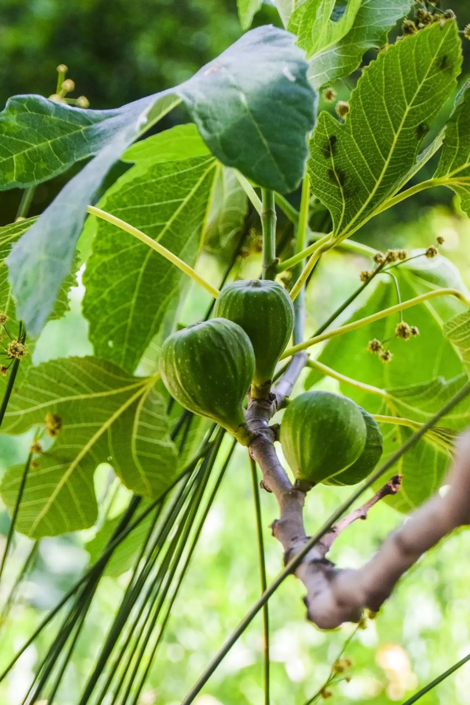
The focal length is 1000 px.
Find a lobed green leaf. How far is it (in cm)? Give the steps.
Position in the image: (384, 125)
Edge pixels: (333, 231), (449, 22)
Span in the image = sqrt((449 - 333)**2 + (231 - 22)**2) = 239 px
True span ~ 9.3 cm
Distance from the camera = focal length * true span / span in the image = 1000 * 9.3 / 239 = 38.9 cm
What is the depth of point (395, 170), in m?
0.394
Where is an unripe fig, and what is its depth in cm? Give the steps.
Position in the image: (211, 371)
Edge pixels: (192, 325), (243, 443)
Span in the image = sqrt((243 - 192)**2 + (443 - 325)**2) = 129 px
True span ~ 4.6 cm
Distance from the camera = focal length * true span / span in the image = 1000 * 4.6 / 129 = 35.7 cm
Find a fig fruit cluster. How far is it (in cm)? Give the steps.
Position in the image: (251, 366)
Edge pixels: (196, 324), (367, 474)
Span in the image = sqrt((367 - 196)**2 + (474 - 324)**2) = 227 px
True span ~ 8.3 cm
Distance from the camera = focal length * true span / span in the image = 1000 * 8.3 / 227 = 36.6 cm
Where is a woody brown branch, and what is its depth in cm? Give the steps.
Position in the image: (294, 496)
Edge pixels: (269, 396), (354, 620)
Span in the image = sqrt((354 - 269)**2 + (620 - 396)**2) = 240 px
True span ~ 8.0 cm
Distance from the camera = focal length * true span / span in the image = 1000 * 8.0 / 240 = 33.3 cm
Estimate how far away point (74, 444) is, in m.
0.490
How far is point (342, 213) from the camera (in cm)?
40.4
